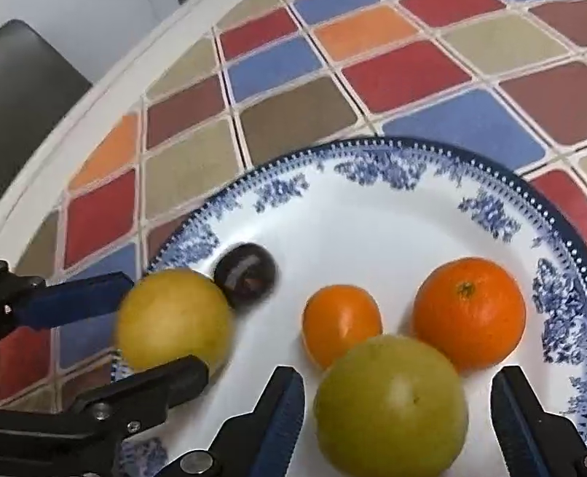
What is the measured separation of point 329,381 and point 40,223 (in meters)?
0.30

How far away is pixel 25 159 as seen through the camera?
67.9 cm

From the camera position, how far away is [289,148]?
0.26m

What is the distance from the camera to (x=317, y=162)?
8.97 inches

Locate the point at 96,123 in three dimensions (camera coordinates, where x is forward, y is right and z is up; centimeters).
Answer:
(38.5, -18.9, 10.6)

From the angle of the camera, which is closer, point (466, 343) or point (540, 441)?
point (540, 441)

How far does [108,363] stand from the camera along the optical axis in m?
0.22

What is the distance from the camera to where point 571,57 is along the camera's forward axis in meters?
0.23

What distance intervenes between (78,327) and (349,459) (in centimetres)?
19.5

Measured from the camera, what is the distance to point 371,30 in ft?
1.03

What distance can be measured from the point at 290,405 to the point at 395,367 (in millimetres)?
31

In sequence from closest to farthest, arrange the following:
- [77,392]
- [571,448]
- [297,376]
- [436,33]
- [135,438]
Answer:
[571,448], [297,376], [135,438], [77,392], [436,33]

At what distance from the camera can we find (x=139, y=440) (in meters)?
0.17

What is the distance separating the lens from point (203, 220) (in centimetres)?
23.3

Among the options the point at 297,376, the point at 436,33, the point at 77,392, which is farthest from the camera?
the point at 436,33

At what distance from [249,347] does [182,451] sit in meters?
0.06

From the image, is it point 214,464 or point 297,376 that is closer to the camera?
point 214,464

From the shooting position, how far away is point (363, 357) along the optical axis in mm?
123

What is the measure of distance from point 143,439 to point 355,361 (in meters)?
0.11

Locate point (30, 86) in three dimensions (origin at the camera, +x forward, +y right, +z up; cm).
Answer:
(66.0, -47.6, 26.1)

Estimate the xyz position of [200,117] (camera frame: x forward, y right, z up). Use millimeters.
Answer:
(318, -71, 87)

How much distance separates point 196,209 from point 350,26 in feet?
0.65
